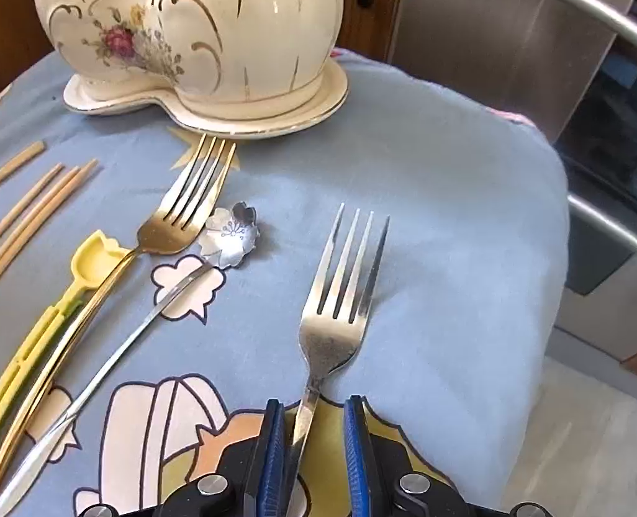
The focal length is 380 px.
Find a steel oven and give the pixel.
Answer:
[629, 95]

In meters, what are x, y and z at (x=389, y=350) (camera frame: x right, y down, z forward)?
(0.026, 0.033, 0.136)

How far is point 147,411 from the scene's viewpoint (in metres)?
0.118

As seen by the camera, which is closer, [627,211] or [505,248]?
[505,248]

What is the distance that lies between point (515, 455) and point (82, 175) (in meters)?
0.245

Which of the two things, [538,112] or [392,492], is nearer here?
[392,492]

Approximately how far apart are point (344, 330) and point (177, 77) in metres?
0.136

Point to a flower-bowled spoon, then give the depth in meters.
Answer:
(232, 235), 0.156 meters

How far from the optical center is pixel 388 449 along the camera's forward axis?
0.090 m

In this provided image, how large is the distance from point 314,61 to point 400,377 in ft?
0.462

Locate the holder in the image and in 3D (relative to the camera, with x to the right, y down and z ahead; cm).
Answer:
(195, 33), at (-4.8, -9.1, 12.8)

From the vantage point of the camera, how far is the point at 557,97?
1.039 feet

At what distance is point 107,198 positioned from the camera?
17.0 cm

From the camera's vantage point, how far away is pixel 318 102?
0.598ft

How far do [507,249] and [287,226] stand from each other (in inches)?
4.06

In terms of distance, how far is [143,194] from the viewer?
17.3cm

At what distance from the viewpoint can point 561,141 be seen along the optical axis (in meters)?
0.354

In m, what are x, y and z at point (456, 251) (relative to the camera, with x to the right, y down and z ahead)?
(0.061, -0.005, 0.163)

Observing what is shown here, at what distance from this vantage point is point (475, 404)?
12.6 centimetres

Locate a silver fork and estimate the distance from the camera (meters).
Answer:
(338, 306), 0.145 meters

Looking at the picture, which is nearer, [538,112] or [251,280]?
[251,280]

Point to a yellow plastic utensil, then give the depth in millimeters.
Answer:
(27,356), 118 millimeters

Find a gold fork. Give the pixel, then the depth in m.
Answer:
(176, 220), 0.164 m
